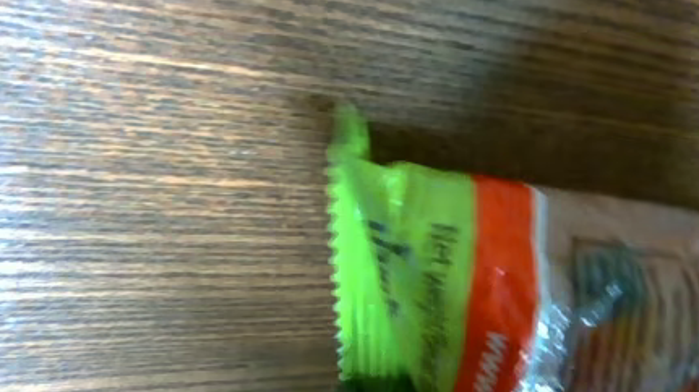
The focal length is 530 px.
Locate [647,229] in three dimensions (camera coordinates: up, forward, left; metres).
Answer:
(-0.005, 0.079, -0.047)

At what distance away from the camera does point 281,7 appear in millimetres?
65

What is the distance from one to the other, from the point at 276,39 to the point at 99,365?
0.175 feet

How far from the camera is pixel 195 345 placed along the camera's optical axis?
8.1 centimetres

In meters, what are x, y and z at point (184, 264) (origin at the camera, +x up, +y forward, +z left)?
(-0.010, 0.075, 0.023)

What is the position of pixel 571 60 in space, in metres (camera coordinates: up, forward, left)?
(0.020, 0.077, -0.033)

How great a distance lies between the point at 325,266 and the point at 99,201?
32 mm

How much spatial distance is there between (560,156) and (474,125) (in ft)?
0.06

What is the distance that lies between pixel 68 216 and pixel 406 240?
4.4cm

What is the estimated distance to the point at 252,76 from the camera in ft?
0.22

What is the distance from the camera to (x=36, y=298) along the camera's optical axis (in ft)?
0.23

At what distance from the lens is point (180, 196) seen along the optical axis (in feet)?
0.23

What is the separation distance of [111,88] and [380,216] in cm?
3.7

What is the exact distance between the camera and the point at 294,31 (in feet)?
0.22

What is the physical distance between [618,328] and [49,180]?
0.08 meters

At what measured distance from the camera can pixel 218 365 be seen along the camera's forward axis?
3.27 inches

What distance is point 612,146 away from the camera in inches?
3.36

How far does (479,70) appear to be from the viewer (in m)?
0.07
